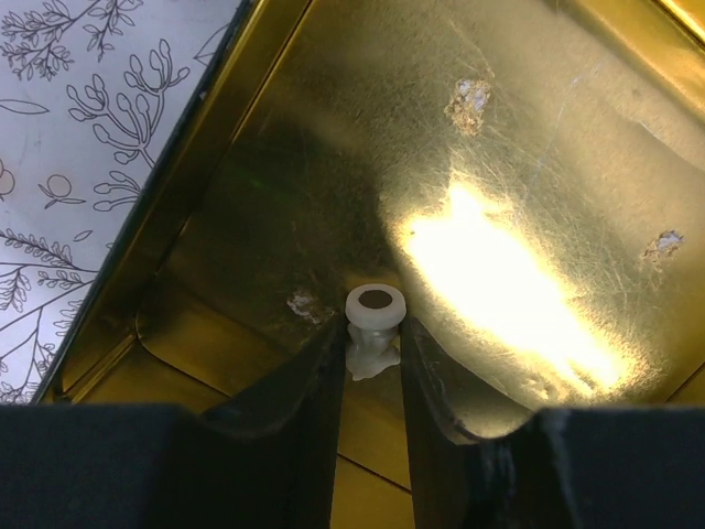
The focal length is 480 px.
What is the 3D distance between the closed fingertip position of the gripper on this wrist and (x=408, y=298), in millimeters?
15

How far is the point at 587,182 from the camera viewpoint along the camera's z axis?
0.455 feet

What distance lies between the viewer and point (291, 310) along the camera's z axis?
0.15 m

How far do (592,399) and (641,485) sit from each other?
0.15 m

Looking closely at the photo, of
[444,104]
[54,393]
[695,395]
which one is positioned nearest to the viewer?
[54,393]

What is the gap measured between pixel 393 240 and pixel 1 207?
118 mm

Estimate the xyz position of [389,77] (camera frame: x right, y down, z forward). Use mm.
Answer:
(10, -52, 132)

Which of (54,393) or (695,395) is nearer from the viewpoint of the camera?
(54,393)

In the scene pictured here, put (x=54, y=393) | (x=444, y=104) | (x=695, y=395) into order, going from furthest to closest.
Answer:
(x=695, y=395), (x=444, y=104), (x=54, y=393)

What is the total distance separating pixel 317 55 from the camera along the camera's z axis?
13.1cm

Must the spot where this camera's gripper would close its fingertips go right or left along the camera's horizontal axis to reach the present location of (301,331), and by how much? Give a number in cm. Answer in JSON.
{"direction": "left", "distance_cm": 2.3}

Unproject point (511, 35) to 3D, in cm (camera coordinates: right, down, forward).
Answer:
(4.3, -6.2, 12.7)

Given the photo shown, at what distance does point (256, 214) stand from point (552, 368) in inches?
4.34

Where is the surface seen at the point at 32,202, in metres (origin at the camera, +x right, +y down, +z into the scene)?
(-0.096, -0.019, 0.147)

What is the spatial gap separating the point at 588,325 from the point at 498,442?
129 mm

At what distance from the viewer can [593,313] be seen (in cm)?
15.2

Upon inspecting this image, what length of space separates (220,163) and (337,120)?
0.119ft

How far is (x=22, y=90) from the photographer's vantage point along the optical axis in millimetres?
137

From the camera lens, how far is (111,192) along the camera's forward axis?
0.477 feet

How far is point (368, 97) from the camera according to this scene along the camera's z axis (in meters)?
0.13

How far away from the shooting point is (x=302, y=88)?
133 millimetres

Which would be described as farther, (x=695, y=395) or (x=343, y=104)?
(x=695, y=395)

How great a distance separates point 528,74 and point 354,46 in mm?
49

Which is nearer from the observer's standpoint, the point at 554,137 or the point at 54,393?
the point at 54,393

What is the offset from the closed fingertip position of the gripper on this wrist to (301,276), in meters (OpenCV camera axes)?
(-0.023, -0.016, 0.001)

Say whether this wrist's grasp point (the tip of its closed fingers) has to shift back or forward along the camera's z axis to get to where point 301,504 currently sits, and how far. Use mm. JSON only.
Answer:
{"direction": "back", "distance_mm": 82}

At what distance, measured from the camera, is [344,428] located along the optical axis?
0.548 ft
